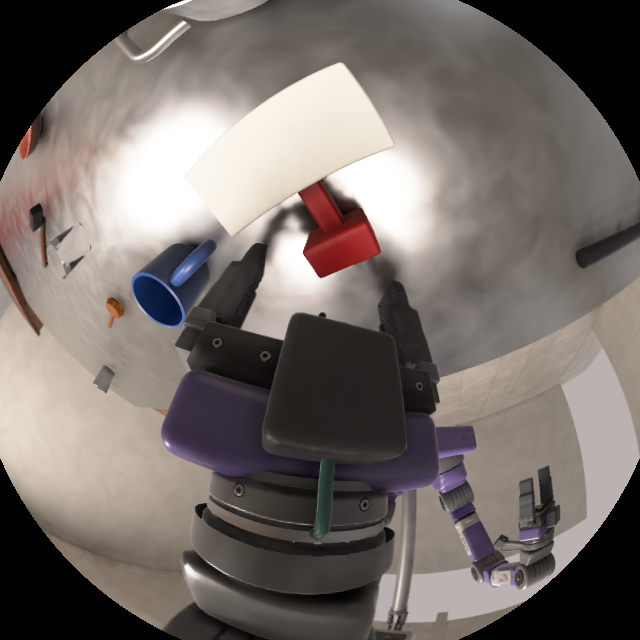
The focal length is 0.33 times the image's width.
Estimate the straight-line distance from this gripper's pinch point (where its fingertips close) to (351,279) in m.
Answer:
0.025

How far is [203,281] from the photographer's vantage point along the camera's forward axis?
0.528ft

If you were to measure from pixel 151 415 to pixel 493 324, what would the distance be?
3.358m

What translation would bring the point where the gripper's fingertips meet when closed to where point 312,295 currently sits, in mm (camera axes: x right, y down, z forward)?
(-12, 11, 30)

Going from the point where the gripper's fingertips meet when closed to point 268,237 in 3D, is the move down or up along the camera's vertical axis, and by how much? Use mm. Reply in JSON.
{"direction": "up", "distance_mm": 30}

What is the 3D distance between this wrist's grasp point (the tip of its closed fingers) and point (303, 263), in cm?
2.3

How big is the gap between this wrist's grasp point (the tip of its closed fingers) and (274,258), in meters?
0.045

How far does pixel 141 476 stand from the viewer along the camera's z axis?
1.452 m

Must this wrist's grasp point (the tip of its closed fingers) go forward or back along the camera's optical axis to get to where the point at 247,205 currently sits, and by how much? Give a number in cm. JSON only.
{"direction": "back", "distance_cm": 6.1}

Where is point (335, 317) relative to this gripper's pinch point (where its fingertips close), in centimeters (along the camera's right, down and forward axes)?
(1.0, 3.0, 4.6)

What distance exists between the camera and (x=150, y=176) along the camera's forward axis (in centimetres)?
10.4

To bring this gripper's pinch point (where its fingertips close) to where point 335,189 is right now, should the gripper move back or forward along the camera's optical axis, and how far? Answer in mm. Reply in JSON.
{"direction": "back", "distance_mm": 36}

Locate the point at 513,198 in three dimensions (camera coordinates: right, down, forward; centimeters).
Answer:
(14.9, -9.4, 9.2)

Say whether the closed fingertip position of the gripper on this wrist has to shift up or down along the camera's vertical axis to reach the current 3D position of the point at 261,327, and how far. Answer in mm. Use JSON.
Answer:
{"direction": "down", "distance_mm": 41}

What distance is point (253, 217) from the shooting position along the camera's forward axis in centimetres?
9.8

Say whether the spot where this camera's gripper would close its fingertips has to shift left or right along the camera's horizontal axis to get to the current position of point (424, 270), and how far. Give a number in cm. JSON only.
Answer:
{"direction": "right", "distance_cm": 8.0}

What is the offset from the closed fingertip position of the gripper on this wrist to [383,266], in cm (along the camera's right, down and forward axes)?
(4.5, -0.9, 0.2)

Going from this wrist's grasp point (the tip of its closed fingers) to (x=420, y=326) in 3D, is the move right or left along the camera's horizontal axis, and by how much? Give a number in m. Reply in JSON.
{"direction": "right", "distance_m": 0.057}

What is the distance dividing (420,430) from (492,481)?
483.8 centimetres

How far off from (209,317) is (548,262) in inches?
11.41
